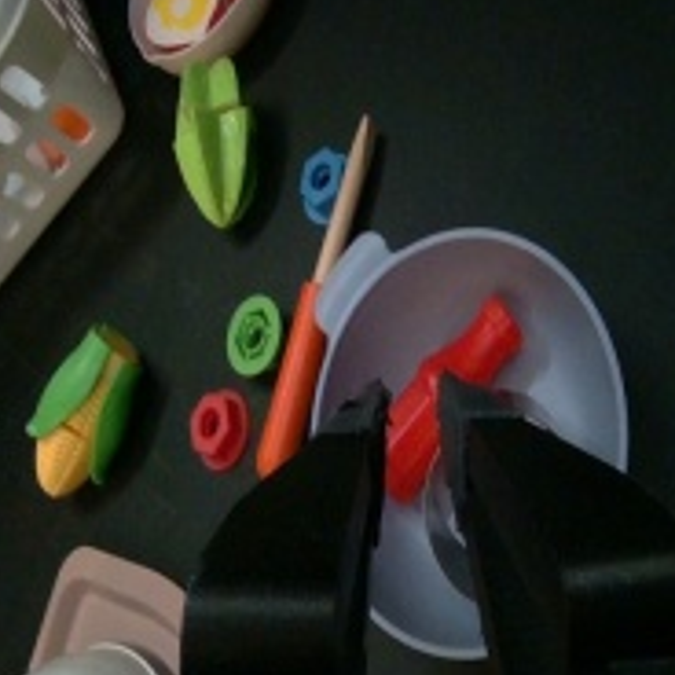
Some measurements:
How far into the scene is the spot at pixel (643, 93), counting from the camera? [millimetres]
Approximately 258 millimetres

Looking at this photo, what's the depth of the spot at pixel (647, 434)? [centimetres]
Approximately 22.2 centimetres

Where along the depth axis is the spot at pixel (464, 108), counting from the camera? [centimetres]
Approximately 30.4 centimetres

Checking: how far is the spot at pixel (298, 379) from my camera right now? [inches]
Approximately 11.2 inches

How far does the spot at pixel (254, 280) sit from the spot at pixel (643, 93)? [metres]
Approximately 0.219 metres

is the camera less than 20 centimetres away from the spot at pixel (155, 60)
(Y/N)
N

